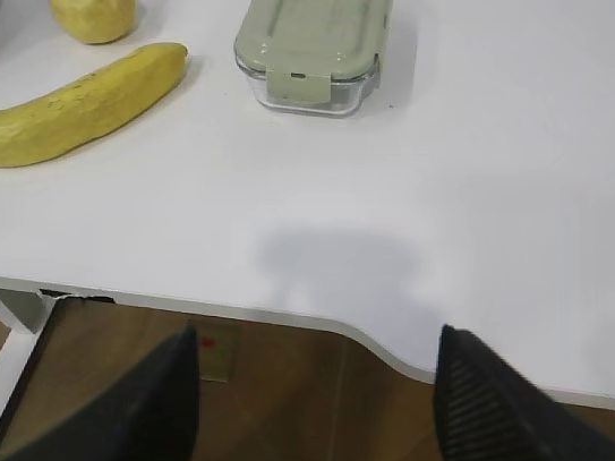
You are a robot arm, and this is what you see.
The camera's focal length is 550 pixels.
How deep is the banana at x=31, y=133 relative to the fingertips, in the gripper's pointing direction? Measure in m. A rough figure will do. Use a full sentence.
In the gripper's forward direction, the gap from the tips to the banana at x=31, y=133 measures 0.29 meters.

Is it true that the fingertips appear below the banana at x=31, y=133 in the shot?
Yes.

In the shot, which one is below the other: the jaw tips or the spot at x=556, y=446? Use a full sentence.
In the shot, the spot at x=556, y=446 is below the jaw tips.

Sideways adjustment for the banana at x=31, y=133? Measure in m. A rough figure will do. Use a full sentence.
In the left-right direction, the banana at x=31, y=133 is displaced from the claw by 0.19 meters to the left.

